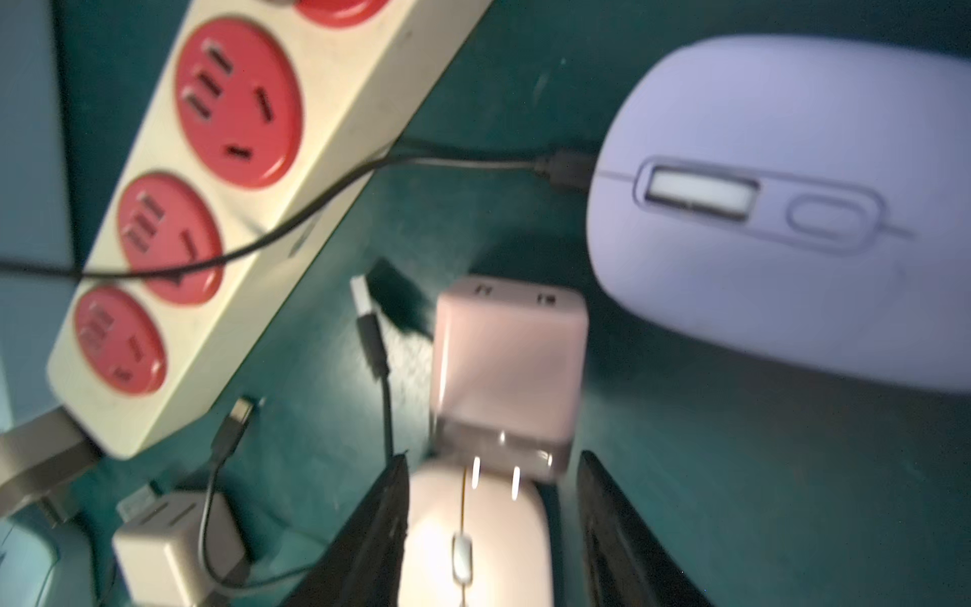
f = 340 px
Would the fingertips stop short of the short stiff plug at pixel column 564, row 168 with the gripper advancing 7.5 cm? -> No.
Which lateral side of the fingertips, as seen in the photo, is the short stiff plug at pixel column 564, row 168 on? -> right
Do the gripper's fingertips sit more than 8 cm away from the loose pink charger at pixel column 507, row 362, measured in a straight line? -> No.
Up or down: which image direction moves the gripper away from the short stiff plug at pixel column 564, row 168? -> down
